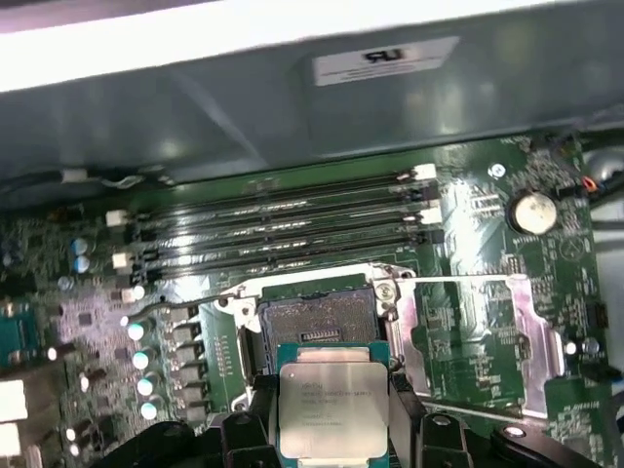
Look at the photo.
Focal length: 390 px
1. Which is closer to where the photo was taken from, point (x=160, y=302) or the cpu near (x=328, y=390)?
the cpu near (x=328, y=390)
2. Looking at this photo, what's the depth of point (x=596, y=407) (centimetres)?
19.5 centimetres
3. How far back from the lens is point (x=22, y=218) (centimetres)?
20.2 centimetres
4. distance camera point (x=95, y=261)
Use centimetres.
20.1 centimetres
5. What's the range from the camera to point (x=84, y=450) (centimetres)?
19.7 centimetres
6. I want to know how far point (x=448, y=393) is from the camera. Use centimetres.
19.7 centimetres
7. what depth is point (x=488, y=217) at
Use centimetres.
19.4 centimetres
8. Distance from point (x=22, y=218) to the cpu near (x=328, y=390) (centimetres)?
18.1 centimetres
